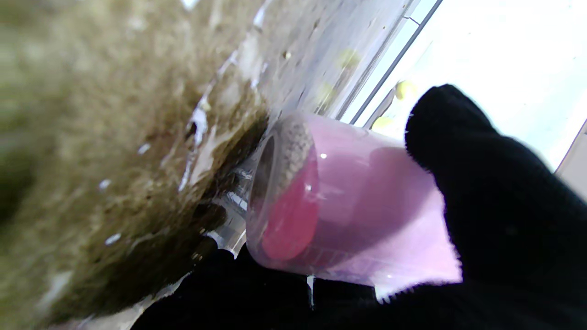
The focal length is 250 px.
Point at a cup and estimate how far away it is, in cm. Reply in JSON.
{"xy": [339, 201], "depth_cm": 8.0}
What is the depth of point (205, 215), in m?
0.103
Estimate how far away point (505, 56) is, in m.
0.444
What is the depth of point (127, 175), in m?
0.050
